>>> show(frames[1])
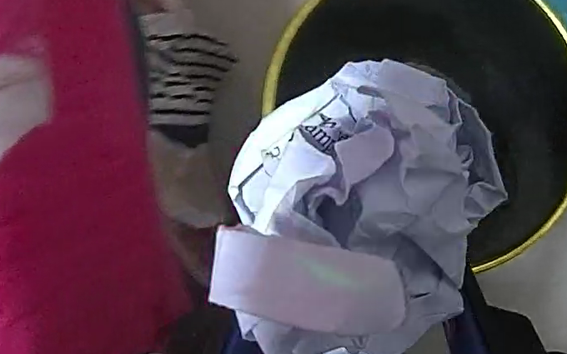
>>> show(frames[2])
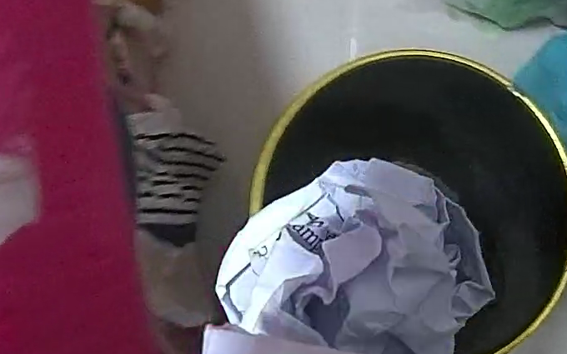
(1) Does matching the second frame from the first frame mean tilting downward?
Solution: no
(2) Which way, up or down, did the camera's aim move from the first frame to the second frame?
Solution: up
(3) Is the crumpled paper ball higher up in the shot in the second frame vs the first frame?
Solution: no
